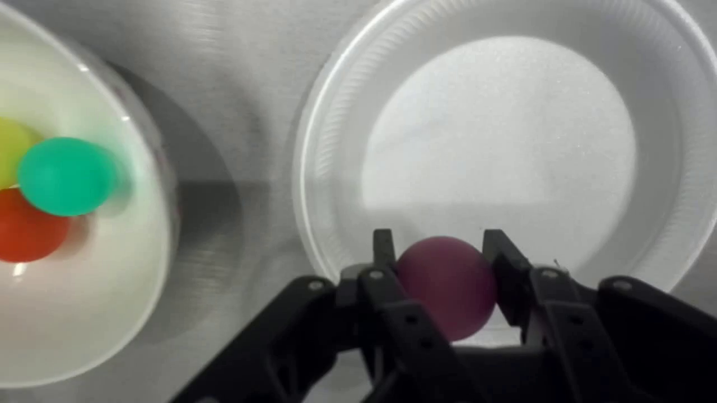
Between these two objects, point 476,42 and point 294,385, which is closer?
point 294,385

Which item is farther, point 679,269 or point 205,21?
point 679,269

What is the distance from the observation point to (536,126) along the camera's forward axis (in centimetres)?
23.0

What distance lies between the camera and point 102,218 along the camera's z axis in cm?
23.4

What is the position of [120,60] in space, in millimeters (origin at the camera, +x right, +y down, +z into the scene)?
(-128, -76, 219)

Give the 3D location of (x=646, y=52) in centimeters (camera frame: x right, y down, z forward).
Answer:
(14.9, -7.8, 21.3)

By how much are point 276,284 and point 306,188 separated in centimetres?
7.8

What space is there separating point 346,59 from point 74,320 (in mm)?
194

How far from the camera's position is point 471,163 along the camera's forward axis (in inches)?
9.33

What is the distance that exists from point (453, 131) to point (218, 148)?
0.13 meters

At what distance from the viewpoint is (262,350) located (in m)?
0.09

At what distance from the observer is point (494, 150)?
0.23 metres

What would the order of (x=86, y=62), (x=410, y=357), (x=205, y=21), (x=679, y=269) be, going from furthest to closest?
(x=679, y=269) → (x=205, y=21) → (x=86, y=62) → (x=410, y=357)

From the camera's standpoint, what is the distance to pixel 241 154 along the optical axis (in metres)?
0.24

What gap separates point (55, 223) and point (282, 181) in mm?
118

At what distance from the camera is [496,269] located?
0.505 feet

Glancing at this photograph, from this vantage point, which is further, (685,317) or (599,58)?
(599,58)

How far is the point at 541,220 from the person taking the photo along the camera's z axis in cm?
24.8

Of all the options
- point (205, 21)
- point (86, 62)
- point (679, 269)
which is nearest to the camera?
point (86, 62)

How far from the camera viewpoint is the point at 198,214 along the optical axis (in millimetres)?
247

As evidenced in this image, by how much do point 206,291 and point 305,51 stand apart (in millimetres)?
161

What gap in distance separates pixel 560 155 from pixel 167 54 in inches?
8.84

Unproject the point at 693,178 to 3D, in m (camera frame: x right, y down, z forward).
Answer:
(0.188, -0.014, 0.232)
